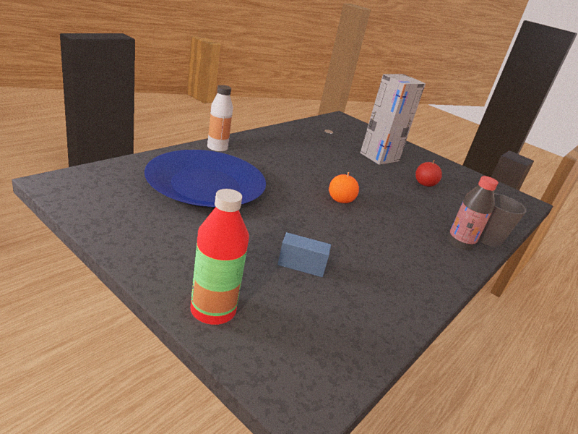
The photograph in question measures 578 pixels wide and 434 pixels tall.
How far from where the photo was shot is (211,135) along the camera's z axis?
1.03 metres

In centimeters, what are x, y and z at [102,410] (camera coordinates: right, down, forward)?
(-56.6, 58.8, 139.0)

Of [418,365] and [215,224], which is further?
[418,365]

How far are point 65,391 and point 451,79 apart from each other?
5.05 m

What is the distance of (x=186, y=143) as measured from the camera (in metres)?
1.04

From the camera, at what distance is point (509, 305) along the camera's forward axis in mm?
2241

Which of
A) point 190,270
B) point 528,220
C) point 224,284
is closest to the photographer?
point 224,284

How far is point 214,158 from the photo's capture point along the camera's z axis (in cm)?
96.9

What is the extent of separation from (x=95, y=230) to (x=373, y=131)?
712 millimetres

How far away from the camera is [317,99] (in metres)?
4.59

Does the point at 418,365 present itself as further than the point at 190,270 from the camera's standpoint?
Yes

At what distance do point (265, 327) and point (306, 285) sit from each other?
0.377 ft

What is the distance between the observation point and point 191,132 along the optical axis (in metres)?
3.30

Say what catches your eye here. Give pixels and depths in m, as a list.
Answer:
- plate [203,176]: 0.916 m
- box [391,118]: 1.093 m

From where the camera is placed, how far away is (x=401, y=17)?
449.5cm

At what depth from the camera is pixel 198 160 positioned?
3.137ft

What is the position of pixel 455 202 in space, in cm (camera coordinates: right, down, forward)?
(38.2, -3.4, 104.9)

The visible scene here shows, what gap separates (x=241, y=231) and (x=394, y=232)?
0.43m
